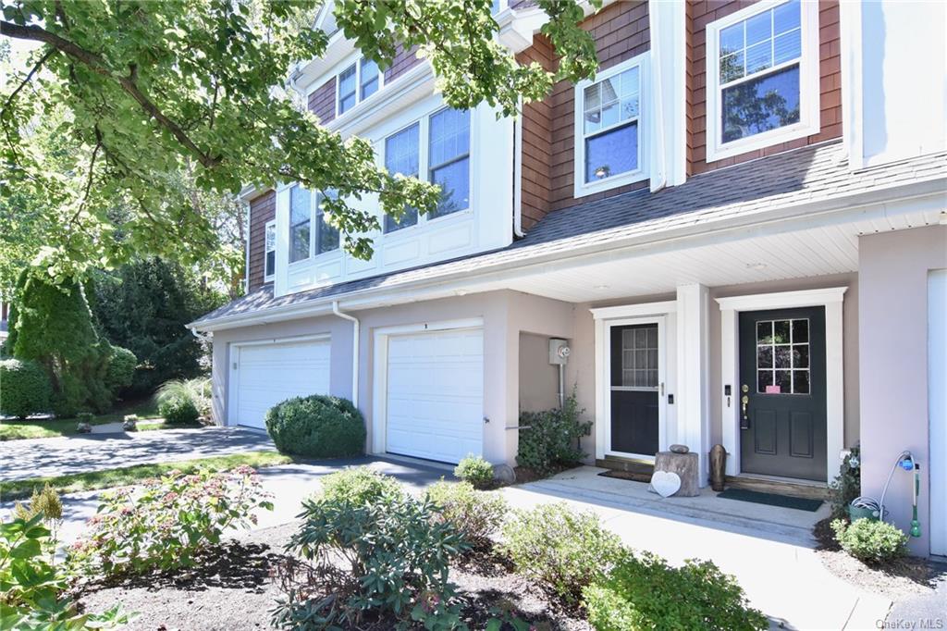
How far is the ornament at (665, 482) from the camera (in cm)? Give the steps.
Edge pixels: (649, 484), (681, 484)
True size ≈ 35.5 cm
Size in pixels = 681 - 649 = 32 px
Focal length ≈ 470 px
Depth = focal length · true size / size in pixels = 470 · 35.5 / 32 = 521.4 cm
